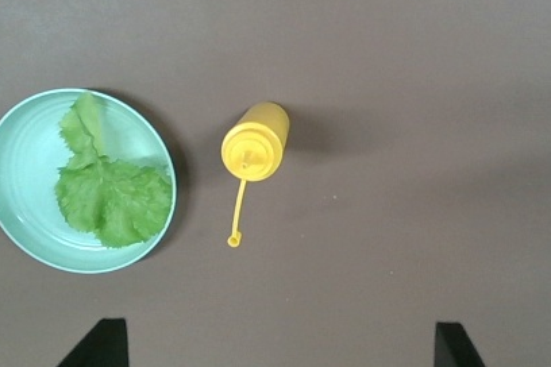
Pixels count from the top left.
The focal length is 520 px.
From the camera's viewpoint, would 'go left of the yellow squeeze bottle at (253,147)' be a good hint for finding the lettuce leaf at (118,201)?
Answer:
yes
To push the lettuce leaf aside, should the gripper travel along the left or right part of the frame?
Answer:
left
